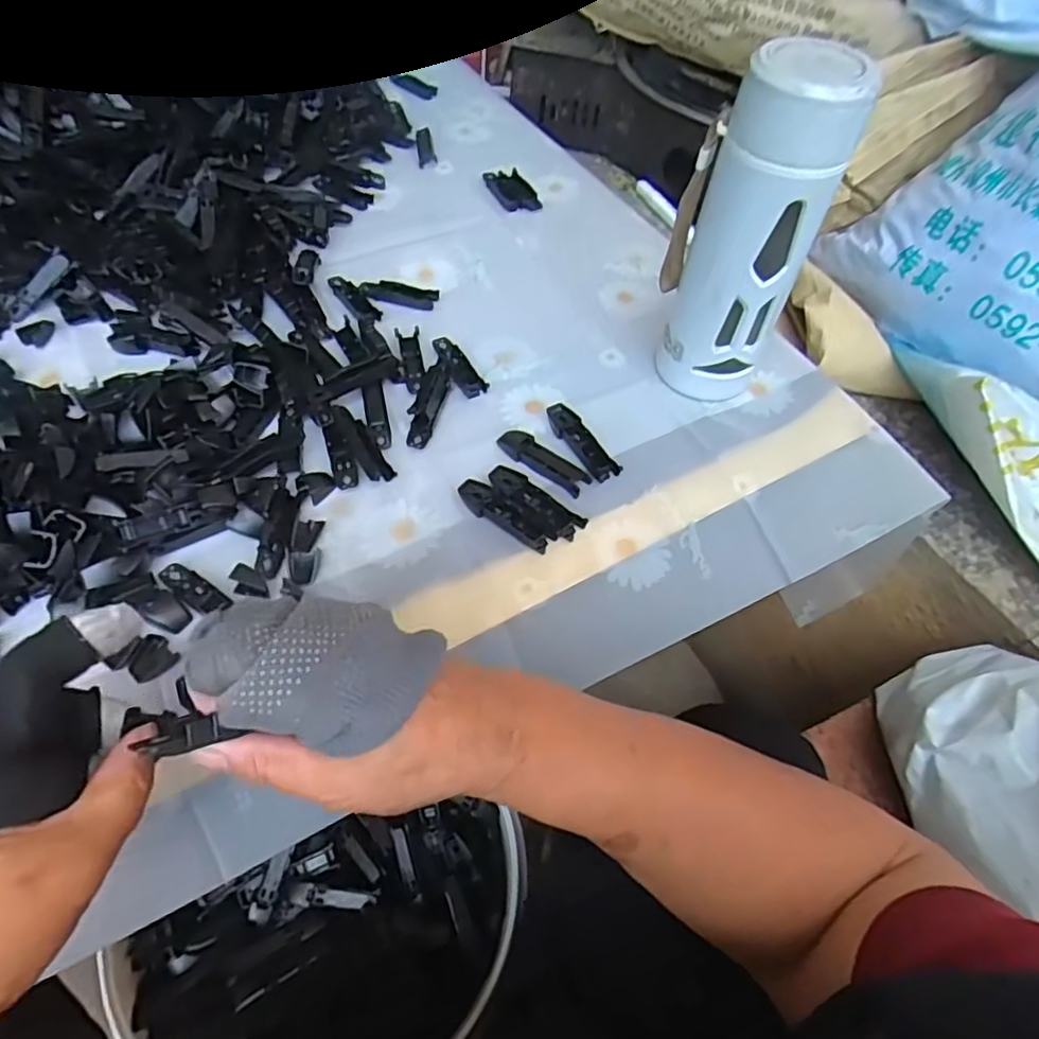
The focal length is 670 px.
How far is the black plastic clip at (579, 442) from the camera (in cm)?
45.8
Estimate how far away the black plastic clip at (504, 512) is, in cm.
41.9
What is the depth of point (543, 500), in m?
0.419
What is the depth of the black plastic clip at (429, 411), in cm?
46.0
